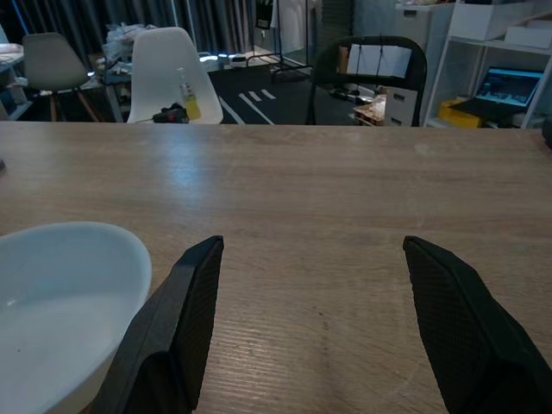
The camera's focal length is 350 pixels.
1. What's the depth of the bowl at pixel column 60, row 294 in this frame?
It's about 24.9 centimetres away.
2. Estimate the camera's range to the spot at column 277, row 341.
22.6 centimetres or so.
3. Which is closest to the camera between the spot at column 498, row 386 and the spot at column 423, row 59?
Looks like the spot at column 498, row 386.
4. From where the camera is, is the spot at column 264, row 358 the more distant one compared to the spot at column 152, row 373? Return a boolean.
true
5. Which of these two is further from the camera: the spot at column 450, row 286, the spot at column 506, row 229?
The spot at column 506, row 229 is more distant.
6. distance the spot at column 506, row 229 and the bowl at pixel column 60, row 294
Roughly 37.2 centimetres.
